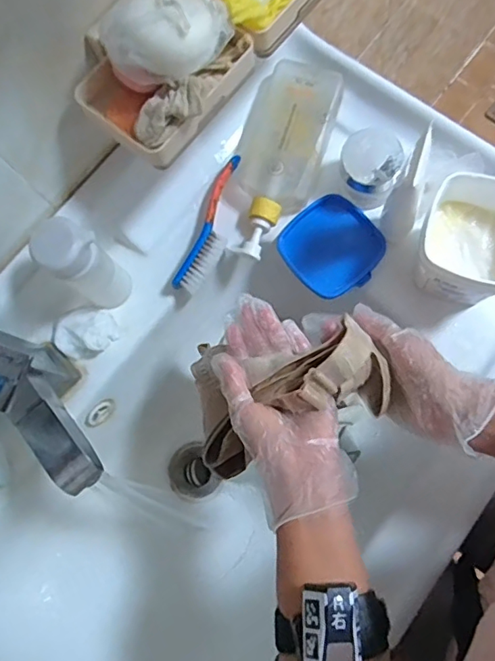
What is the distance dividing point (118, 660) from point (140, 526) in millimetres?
131

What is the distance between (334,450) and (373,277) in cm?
21.9

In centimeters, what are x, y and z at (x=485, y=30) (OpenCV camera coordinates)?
(71.1, -89.3, 147.1)

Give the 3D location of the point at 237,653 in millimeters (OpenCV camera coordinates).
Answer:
(-9, 345, 556)

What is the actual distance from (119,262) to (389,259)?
0.931 ft

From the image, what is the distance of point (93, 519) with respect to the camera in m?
0.610

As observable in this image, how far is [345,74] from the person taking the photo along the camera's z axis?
0.538m

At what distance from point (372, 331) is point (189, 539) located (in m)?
0.356

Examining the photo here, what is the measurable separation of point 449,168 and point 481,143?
38 millimetres

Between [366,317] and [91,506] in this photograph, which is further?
[91,506]

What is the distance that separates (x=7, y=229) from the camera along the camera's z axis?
48.2 cm

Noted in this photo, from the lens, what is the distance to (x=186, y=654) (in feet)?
1.828

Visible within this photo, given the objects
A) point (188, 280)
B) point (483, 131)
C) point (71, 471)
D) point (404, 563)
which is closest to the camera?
point (71, 471)

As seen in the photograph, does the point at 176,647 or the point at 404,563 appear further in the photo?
the point at 176,647

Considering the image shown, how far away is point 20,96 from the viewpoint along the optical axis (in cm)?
40.1

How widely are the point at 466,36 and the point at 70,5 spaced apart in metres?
1.354

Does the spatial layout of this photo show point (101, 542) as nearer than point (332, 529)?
No

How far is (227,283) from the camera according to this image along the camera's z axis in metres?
0.602

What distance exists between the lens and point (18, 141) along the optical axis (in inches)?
16.83

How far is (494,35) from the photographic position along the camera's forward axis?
1.542 metres

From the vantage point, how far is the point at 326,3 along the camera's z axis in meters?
0.670

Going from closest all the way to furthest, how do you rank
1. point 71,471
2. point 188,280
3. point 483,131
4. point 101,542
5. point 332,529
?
point 332,529
point 71,471
point 188,280
point 101,542
point 483,131

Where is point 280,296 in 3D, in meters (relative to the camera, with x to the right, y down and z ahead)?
(0.041, -0.040, 0.608)
